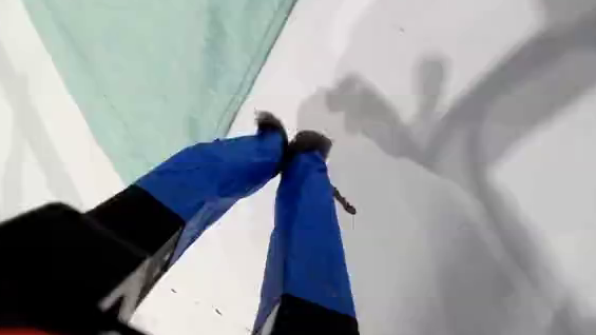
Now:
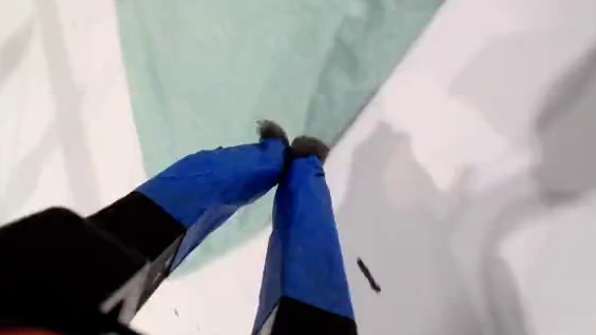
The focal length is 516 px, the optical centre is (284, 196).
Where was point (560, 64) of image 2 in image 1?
out of view
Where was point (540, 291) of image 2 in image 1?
[522, 174]
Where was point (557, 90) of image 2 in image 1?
out of view
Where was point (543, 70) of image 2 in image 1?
out of view
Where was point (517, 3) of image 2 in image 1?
out of view
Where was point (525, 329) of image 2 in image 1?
[517, 226]
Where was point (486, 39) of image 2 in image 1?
out of view
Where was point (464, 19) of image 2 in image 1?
out of view
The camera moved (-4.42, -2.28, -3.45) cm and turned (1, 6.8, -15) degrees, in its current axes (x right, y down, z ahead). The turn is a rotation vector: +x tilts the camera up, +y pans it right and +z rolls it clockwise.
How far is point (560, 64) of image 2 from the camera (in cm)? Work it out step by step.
Match in image 1: out of view, so can't triangulate
Depth by eye ≈ 18.4 cm
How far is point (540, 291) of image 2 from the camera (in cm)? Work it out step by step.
Match in image 1: (522, 174)
Lens distortion: small
Without the rotation = (522, 174) rotated by (-1, -6.8, 15) degrees = (449, 236)
Parallax in x = 449 - 540 = -91 px
Pixels from centre = 449 - 284 = 165 px
Depth = (focal length × move right - pixels from centre × move ahead) / parallax = (516 × (-4.42) - 165 × (-3.45)) / (-91) = (-2280.72 - (-569.25)) / (-91) = -1711.47 / (-91) = 18.8 cm
